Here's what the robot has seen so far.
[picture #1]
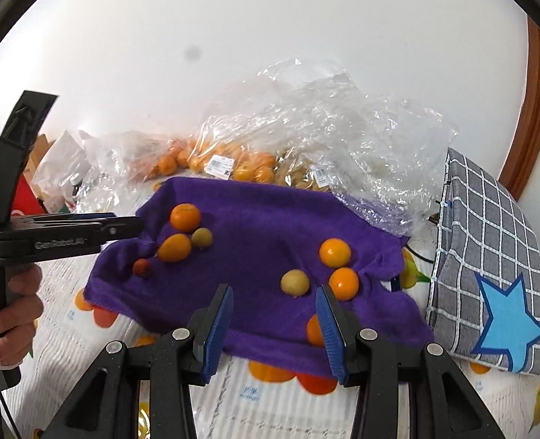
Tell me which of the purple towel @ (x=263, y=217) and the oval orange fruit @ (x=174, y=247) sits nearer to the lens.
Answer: The oval orange fruit.
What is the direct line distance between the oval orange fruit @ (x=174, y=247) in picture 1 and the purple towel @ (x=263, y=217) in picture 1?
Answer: Approximately 127 mm.
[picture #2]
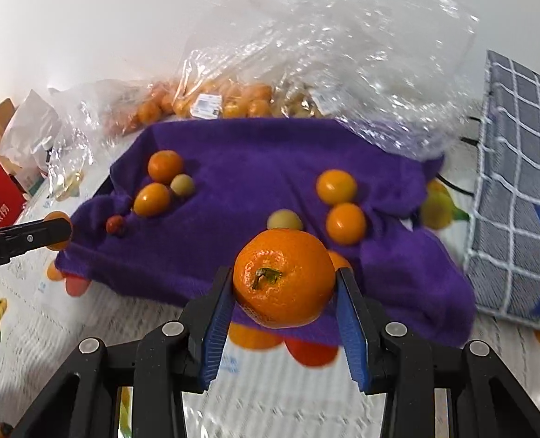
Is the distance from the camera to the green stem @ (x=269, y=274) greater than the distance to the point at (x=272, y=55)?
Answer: Nope.
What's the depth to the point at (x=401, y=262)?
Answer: Approximately 176 mm.
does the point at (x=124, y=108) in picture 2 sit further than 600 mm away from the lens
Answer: Nope.
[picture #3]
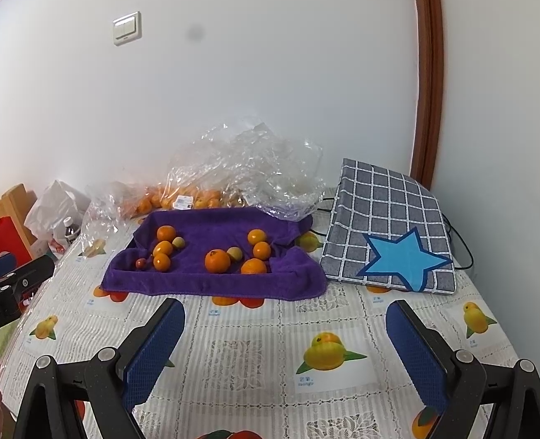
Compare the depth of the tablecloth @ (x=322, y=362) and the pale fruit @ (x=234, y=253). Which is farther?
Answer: The pale fruit.
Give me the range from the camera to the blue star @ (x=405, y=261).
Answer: Approximately 384 mm.
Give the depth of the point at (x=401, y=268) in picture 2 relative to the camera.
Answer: Approximately 173 mm.
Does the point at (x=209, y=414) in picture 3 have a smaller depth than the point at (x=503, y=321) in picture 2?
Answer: Nope.
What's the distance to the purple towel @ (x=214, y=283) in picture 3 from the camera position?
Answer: Approximately 378 mm.
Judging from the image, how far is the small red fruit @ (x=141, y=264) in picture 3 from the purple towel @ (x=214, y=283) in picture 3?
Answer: Approximately 164 mm.
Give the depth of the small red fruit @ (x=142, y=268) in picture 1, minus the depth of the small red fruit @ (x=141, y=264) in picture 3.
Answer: -194 mm.
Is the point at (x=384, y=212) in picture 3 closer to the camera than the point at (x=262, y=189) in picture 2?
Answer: Nope.
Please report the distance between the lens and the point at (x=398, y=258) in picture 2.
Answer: Approximately 180 mm.
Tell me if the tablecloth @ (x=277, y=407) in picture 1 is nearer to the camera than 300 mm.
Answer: Yep.
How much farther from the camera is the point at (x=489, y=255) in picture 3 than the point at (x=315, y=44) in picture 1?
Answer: 63 mm.
